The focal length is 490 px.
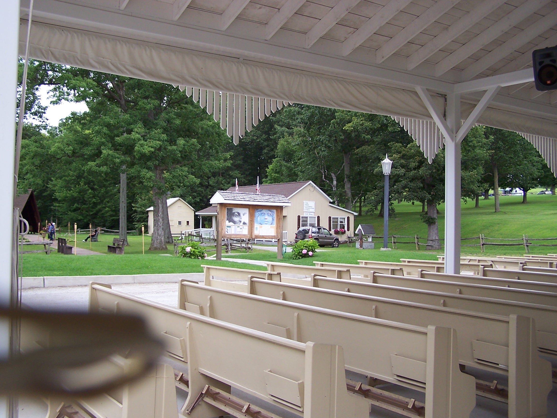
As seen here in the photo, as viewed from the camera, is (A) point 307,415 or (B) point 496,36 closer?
(A) point 307,415

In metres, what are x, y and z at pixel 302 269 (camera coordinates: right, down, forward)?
(0.33, 0.84, 6.83)

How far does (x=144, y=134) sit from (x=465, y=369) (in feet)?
71.6

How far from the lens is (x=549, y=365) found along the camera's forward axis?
306 cm

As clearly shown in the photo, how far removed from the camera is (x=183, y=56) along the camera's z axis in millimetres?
5602

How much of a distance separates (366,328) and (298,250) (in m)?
14.4

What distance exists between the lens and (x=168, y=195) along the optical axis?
109 feet

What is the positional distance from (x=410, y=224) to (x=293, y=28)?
37.1 m

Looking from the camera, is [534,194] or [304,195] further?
[534,194]

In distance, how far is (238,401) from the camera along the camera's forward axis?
2934 mm

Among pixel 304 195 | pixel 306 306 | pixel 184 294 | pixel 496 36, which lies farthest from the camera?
pixel 304 195

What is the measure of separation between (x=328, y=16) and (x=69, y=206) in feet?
139

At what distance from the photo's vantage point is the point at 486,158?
2984cm

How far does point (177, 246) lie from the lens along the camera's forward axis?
957 inches

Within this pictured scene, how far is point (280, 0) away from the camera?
200 inches

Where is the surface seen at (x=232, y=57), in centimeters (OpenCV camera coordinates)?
(-55, -184, 591)

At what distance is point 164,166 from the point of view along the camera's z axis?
25.8 metres

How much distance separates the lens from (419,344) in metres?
2.69

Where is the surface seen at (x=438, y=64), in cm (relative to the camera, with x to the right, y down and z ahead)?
(234, -211, 712)

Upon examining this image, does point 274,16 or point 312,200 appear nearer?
point 274,16

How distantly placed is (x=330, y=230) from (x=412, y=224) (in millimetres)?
7613

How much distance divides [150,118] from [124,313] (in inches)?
1010

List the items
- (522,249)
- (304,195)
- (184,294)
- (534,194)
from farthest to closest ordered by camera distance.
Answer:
(534,194)
(304,195)
(522,249)
(184,294)
